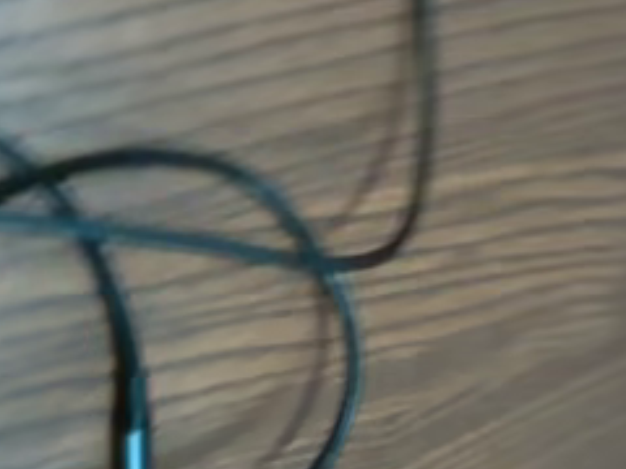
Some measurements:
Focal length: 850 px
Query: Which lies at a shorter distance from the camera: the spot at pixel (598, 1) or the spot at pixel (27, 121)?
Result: The nearer to the camera, of the spot at pixel (598, 1) and the spot at pixel (27, 121), is the spot at pixel (27, 121).
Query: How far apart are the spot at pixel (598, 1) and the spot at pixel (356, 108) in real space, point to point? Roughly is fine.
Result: The vector from the spot at pixel (598, 1) to the spot at pixel (356, 108) has a length of 109 millimeters.
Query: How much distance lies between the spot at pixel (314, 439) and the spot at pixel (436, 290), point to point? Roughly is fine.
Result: The segment joining the spot at pixel (314, 439) and the spot at pixel (436, 290) has a length of 63 millimeters.
